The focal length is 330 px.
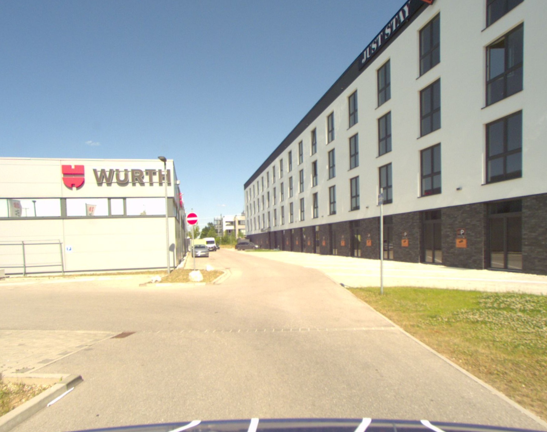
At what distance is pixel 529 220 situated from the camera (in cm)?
1264

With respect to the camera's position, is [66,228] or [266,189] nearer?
[66,228]

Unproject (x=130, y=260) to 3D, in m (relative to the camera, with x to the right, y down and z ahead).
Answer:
(-8.53, 2.66, 19.03)

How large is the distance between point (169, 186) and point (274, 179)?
104ft

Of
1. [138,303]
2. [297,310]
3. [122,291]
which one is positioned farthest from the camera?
[122,291]

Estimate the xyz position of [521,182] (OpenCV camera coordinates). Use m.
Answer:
(9.16, -1.17, 13.05)

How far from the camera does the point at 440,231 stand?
1764cm

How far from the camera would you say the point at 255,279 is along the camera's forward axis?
1464 cm

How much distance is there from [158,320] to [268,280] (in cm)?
690

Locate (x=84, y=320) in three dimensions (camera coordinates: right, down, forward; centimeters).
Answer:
(-475, 261, 782)

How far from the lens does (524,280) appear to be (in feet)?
39.1

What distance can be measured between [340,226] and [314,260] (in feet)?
13.7

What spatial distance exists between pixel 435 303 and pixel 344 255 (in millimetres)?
18696

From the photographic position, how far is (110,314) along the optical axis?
8.47m

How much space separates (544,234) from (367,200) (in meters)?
12.3

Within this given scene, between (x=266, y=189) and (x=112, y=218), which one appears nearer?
(x=112, y=218)

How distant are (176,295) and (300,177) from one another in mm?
29411

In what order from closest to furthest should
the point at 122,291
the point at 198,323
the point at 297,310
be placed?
1. the point at 198,323
2. the point at 297,310
3. the point at 122,291

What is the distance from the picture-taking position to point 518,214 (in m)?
13.4

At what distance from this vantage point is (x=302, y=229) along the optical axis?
38.4 metres

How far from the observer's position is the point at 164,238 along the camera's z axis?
19.6 meters

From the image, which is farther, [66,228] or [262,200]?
[262,200]

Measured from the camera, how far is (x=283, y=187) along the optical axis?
4548 centimetres
